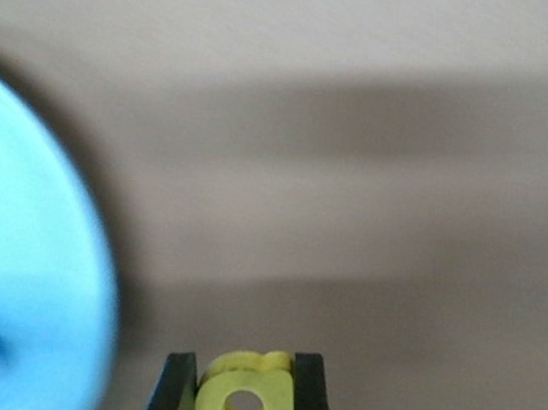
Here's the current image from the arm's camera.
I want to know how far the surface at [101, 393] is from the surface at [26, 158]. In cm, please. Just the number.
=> 10.4
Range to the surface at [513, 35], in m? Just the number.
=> 0.205
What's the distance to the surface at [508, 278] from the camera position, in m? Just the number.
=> 0.229
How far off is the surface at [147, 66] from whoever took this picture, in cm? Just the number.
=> 22.4
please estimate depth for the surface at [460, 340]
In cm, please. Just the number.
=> 23.8
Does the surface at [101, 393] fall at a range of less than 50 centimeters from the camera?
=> yes
